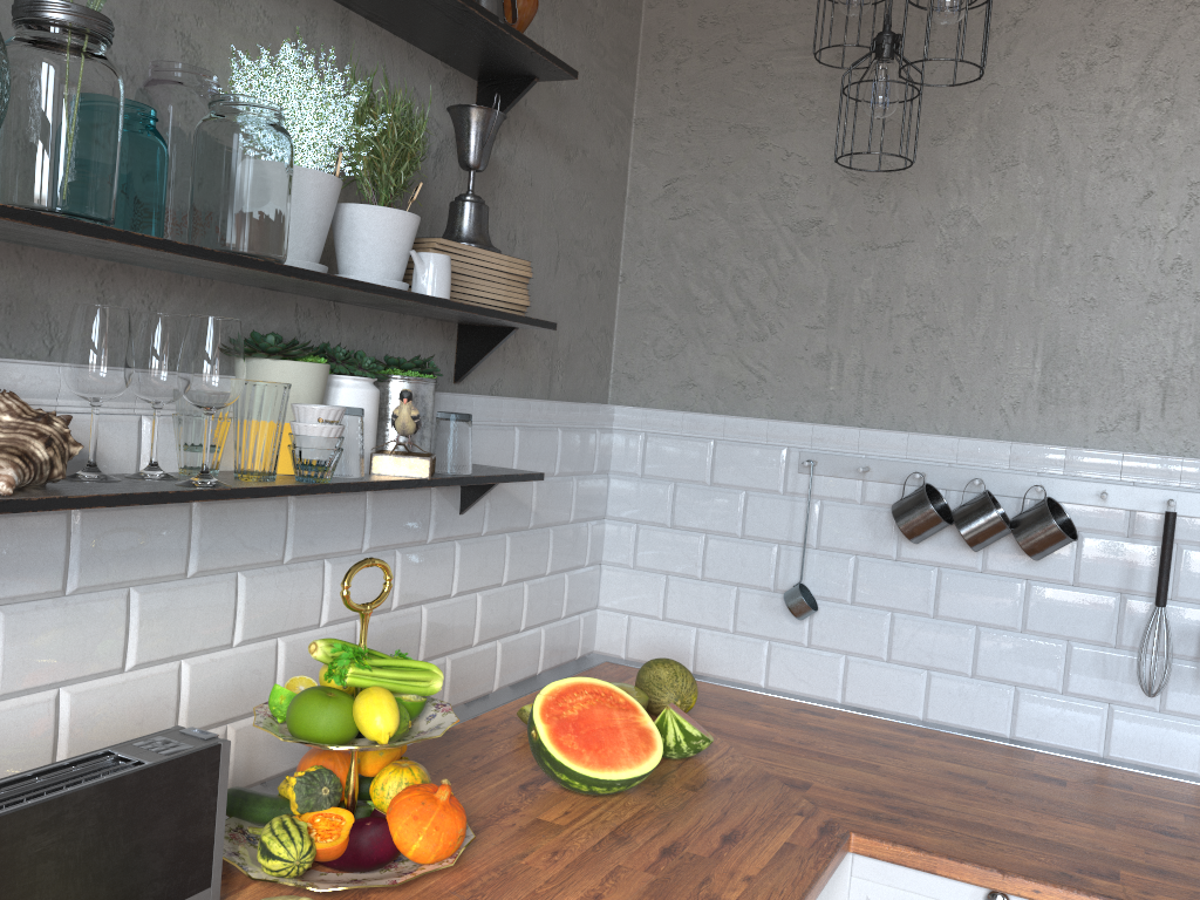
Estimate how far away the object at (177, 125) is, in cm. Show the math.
Opposite edges: (200, 67), (165, 238)
Actual size ≈ 24.5 cm
Size in pixels = √((200 − 165)² + (238 − 67)²) = 175 px
Focal length ≈ 1040 px
Depth = focal length × actual size / size in pixels = 1040 × 24.5 / 175 = 145.6 cm
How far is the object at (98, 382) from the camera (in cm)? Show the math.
Opposite edges: (96, 304), (96, 481)
Actual size ≈ 22.0 cm
Size in pixels = 481 − 304 = 177 px
Depth = focal length × actual size / size in pixels = 1040 × 22.0 / 177 = 129.3 cm
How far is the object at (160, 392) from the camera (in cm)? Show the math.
Opposite edges: (162, 312), (146, 479)
Actual size ≈ 22.0 cm
Size in pixels = √((162 − 146)² + (479 − 312)²) = 168 px
Depth = focal length × actual size / size in pixels = 1040 × 22.0 / 168 = 136.2 cm
